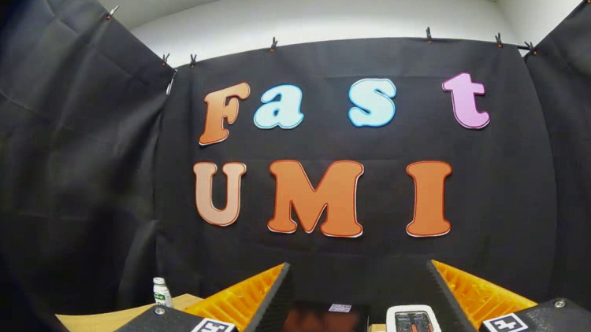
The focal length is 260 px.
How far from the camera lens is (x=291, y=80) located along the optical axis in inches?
43.29

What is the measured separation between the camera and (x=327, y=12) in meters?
1.879

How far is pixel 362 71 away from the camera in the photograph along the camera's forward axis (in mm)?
1003

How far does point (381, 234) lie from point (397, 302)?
0.286 metres

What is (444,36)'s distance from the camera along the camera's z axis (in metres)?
0.994

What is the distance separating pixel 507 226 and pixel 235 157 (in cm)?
109.0

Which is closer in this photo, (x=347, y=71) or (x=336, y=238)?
(x=336, y=238)

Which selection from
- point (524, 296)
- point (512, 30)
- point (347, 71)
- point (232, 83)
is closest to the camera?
point (524, 296)

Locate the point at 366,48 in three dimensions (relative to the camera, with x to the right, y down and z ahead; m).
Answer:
(0.296, -0.628, 1.045)

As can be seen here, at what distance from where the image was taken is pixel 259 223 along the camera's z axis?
940 millimetres

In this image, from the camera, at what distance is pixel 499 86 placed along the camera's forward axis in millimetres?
791

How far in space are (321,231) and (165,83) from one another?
51.70 inches

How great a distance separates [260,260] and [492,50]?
149.0 cm

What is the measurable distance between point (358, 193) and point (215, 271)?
2.295 ft

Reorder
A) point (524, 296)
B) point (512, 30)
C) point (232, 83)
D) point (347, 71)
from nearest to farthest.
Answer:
point (524, 296) < point (347, 71) < point (232, 83) < point (512, 30)

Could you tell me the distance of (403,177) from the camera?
0.813 meters

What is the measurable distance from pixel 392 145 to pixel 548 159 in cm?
65.0

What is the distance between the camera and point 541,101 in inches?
27.30

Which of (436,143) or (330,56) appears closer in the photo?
(436,143)

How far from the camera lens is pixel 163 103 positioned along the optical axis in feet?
4.288

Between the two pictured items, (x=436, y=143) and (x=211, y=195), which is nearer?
(x=436, y=143)

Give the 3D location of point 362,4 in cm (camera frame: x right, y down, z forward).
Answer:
(49.0, -167.4, 183.1)

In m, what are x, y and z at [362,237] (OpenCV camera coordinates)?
(0.210, 0.272, 0.800)
